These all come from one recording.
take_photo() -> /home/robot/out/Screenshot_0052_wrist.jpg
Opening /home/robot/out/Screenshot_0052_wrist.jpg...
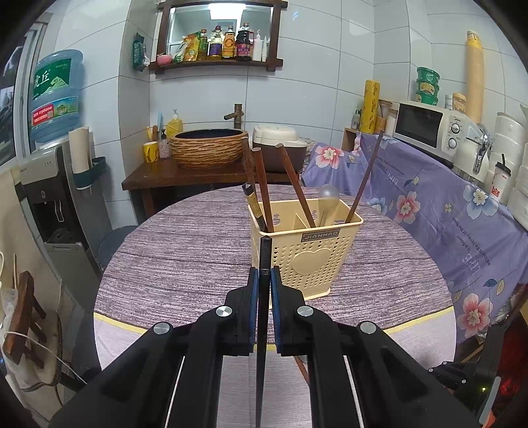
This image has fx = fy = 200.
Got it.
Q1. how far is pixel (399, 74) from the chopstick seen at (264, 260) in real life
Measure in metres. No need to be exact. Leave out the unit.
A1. 1.44

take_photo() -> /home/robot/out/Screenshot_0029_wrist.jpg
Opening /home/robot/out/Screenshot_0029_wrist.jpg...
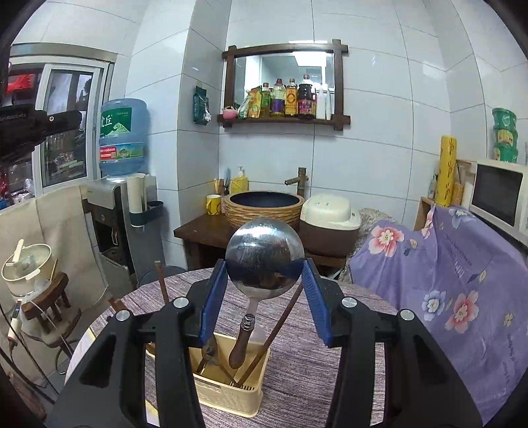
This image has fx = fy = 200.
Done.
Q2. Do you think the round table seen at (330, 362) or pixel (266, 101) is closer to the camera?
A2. round table seen at (330, 362)

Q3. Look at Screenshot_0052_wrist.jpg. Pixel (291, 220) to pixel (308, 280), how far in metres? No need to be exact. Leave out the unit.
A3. 0.09

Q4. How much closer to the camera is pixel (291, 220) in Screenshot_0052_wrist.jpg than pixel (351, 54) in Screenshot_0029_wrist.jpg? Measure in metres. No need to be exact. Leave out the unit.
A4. 0.54

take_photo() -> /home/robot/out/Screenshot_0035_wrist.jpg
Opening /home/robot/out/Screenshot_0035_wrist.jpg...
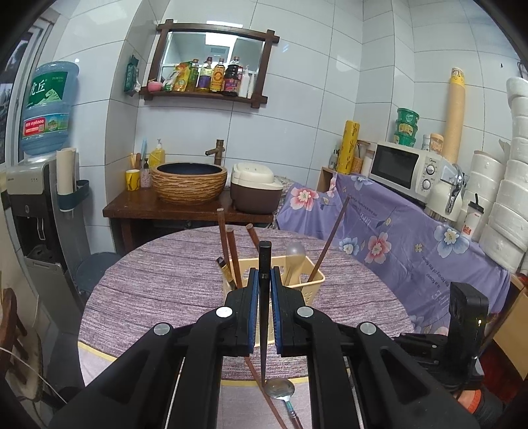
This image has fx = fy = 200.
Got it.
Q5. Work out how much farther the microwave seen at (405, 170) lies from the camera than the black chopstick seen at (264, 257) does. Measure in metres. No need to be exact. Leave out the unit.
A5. 0.72

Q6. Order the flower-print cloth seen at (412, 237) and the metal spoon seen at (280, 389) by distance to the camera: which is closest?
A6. metal spoon

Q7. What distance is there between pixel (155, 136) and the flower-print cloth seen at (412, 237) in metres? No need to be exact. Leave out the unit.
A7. 1.45

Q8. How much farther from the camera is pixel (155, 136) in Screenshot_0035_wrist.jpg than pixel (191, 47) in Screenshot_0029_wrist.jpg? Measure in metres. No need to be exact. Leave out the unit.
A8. 0.26

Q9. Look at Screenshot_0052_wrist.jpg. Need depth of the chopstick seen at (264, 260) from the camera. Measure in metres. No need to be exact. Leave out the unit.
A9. 0.12

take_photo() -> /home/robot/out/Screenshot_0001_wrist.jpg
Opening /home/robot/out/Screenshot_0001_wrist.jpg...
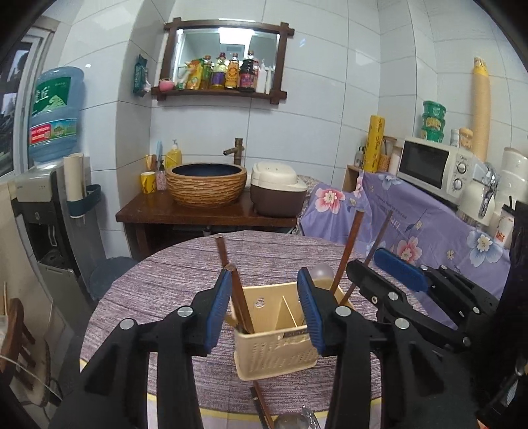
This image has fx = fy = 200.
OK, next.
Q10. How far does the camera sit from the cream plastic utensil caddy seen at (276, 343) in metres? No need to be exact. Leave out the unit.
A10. 0.19

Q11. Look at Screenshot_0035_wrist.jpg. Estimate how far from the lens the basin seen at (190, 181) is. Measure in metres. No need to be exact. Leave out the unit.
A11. 0.79

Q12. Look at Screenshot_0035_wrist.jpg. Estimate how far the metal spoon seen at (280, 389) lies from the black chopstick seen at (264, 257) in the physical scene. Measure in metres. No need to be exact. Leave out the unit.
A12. 0.27

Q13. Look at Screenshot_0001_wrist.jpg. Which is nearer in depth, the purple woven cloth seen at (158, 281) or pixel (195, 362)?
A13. pixel (195, 362)

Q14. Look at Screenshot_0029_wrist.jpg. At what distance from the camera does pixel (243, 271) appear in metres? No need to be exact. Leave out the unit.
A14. 0.12

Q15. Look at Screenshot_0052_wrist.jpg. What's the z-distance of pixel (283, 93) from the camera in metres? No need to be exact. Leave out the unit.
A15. 1.06

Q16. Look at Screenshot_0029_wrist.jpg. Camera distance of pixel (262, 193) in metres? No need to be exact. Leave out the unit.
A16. 1.13

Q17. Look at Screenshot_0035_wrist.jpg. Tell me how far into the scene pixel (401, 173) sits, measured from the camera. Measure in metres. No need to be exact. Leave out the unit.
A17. 0.85

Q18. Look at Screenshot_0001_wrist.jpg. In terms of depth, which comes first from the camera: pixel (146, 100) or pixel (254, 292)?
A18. pixel (254, 292)

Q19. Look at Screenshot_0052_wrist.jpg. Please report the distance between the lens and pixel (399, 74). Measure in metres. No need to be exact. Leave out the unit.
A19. 0.80

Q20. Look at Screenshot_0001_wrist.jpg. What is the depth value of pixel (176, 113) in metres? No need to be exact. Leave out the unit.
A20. 0.97

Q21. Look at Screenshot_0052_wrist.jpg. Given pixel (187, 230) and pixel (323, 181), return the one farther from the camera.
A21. pixel (323, 181)

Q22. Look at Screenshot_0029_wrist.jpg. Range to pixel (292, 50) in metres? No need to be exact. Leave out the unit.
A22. 0.90

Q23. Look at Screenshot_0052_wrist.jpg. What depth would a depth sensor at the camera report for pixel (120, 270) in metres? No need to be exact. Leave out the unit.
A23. 0.33

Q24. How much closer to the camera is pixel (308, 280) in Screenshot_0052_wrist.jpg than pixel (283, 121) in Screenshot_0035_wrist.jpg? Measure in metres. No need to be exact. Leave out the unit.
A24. 0.91

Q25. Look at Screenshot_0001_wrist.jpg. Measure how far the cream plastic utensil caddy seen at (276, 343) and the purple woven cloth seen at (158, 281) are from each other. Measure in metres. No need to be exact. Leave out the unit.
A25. 0.34

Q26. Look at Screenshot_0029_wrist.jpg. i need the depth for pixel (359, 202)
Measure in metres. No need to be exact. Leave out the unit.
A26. 1.09

